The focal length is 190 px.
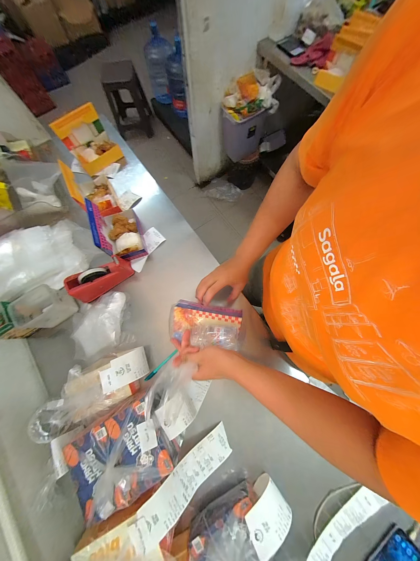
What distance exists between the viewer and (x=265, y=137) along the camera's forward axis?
1394 mm

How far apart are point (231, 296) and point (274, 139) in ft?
4.94

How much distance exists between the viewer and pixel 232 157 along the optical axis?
147.7 centimetres

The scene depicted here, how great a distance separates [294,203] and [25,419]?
35.36 inches

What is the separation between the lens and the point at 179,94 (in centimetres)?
170.7

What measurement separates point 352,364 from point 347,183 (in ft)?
0.68

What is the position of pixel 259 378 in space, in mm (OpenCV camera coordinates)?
(97, 193, 367)

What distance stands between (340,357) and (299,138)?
1844 mm

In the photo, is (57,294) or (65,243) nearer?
(57,294)

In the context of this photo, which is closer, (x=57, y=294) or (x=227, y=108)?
(x=57, y=294)

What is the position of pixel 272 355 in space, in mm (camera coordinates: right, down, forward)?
(227, 269, 671)

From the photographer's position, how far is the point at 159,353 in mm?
625

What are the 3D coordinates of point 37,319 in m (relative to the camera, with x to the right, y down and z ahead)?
(-0.515, 0.115, 0.556)

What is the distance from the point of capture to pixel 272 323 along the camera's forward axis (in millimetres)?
545

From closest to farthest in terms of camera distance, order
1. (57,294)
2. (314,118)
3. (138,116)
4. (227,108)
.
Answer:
(57,294) → (227,108) → (314,118) → (138,116)

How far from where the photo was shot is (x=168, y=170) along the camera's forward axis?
182.6cm

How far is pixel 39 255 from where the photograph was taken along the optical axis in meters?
0.67

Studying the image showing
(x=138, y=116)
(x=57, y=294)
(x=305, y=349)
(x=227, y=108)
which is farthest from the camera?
(x=138, y=116)

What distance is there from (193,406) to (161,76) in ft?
8.54

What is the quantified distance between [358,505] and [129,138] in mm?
2770

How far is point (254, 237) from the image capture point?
0.48 metres

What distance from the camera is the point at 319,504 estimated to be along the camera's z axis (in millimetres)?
503

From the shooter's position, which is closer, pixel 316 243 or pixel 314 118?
pixel 316 243
